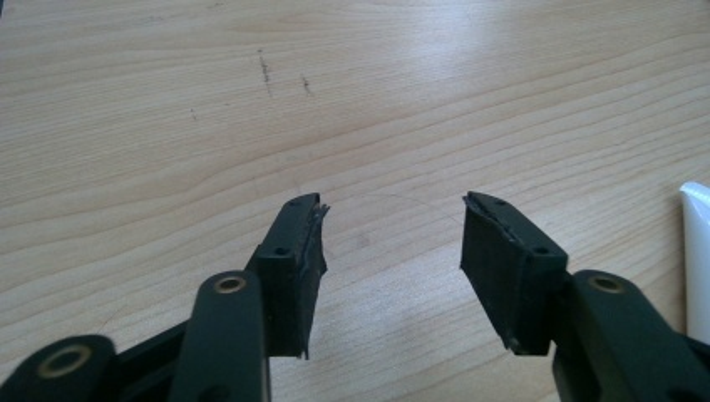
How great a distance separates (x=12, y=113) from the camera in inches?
7.64

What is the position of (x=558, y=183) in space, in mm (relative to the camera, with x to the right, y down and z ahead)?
(100, -9, 177)

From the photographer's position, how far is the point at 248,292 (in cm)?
6.7

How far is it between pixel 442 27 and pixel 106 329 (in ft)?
0.798

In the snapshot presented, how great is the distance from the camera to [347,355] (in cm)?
13.7

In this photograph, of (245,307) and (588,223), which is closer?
(245,307)

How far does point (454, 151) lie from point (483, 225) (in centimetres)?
10.2

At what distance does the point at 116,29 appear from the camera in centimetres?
23.0

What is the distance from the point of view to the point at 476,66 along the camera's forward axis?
0.218m

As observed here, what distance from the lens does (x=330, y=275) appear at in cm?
15.2

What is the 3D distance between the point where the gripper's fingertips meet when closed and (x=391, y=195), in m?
0.060

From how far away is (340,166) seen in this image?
7.10 inches

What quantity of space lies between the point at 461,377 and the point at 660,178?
0.473 feet

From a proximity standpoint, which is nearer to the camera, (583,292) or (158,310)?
(583,292)

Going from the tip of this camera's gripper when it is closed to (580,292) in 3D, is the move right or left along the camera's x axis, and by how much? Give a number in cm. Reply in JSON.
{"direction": "right", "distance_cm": 3.1}

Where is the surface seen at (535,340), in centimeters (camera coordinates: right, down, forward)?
(3.8, 3.0, 7.7)

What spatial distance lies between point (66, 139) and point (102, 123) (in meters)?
0.019

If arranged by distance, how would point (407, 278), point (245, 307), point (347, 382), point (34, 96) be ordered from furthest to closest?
point (34, 96) → point (407, 278) → point (347, 382) → point (245, 307)

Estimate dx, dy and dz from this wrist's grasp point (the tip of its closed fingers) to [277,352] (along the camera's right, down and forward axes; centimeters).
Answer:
(-2.6, 2.5, -3.5)

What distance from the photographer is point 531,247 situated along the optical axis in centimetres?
7.4

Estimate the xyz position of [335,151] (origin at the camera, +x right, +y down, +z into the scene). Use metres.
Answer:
(-0.010, -0.025, 0.185)

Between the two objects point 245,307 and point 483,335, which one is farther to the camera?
point 483,335

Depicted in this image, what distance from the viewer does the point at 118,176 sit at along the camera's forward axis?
17.5cm

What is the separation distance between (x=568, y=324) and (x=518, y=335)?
0.012m

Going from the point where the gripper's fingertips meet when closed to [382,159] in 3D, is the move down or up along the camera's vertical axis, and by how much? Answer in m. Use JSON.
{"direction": "up", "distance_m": 0.028}

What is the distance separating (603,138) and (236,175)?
0.191 m

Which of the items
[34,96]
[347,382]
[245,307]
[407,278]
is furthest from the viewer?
[34,96]
